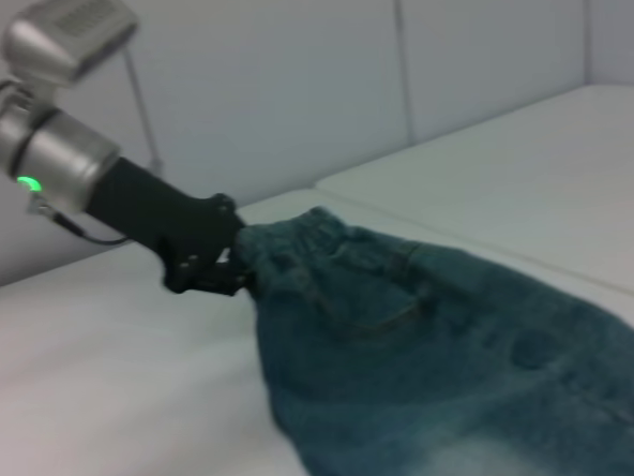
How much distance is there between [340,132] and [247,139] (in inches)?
5.61

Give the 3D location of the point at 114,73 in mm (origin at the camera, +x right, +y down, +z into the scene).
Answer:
(-235, -191, 756)

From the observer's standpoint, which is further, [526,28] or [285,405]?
[526,28]

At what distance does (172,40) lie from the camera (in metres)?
0.778

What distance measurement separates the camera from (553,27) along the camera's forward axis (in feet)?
3.503

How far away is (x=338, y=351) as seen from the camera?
0.462 metres

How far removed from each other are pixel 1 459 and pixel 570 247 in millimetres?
483

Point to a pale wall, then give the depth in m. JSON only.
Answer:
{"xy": [287, 74], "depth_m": 0.861}

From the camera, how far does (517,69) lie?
1.056 meters

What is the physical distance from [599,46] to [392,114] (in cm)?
40.9

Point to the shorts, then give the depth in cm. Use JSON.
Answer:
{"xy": [447, 363], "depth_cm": 43.1}

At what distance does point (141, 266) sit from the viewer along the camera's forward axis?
742mm

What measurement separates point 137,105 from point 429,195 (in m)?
0.366

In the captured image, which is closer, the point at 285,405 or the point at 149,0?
the point at 285,405

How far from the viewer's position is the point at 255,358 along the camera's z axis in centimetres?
50.6

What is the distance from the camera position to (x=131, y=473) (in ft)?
1.329

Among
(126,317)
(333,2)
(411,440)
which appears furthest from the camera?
(333,2)

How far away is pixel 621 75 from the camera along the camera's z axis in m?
1.083

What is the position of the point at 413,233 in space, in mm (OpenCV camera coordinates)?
(102, -5, 680)
